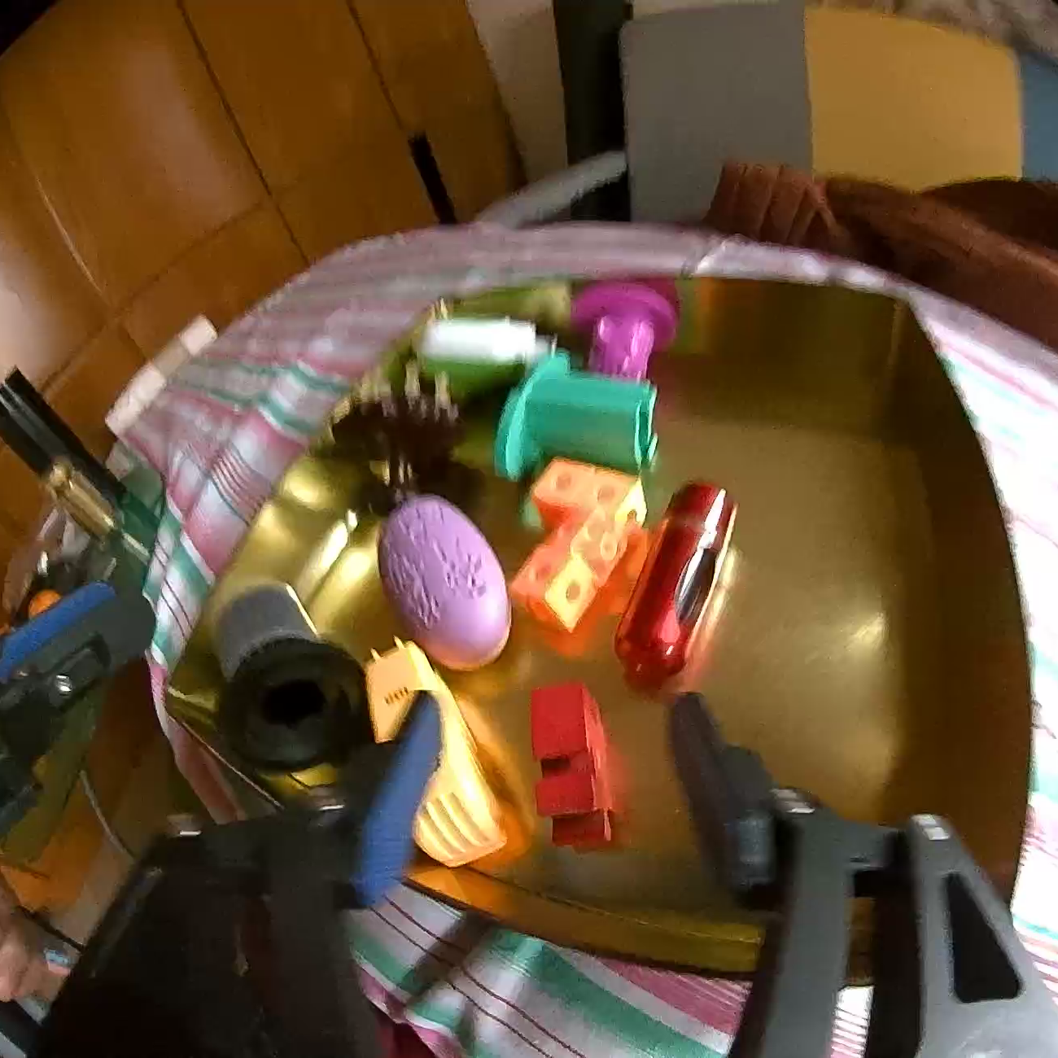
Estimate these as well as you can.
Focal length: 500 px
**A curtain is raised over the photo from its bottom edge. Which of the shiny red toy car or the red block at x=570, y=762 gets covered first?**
the red block

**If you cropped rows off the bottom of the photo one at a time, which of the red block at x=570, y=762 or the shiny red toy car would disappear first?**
the red block

